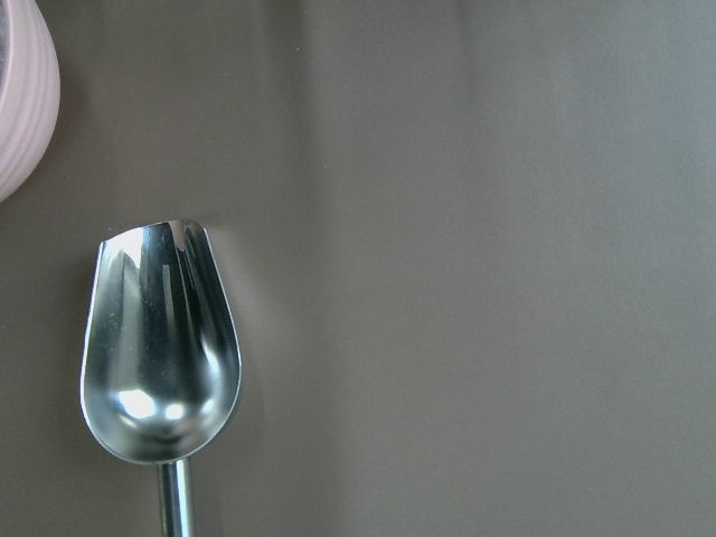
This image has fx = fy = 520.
(1) Quick sanity check: the steel scoop at (161, 359) more than 40 cm out from the camera? Write 1 for yes and 0 for no.
Solution: 0
(2) Camera-to-pixel (510, 22) range in centimetres?
Solution: 33.3 cm
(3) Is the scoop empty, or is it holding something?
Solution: The scoop is empty.
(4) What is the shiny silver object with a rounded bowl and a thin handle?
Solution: A metal scoop
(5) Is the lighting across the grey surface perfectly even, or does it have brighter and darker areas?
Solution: Brighter and darker areas
(6) how far pixel (363, 462) from the steel scoop at (161, 359)
Answer in centimetres.
Solution: 14.2 cm
(7) How far off is pixel (339, 138) from whoever took this picture in centimetres?
Solution: 33.8 cm
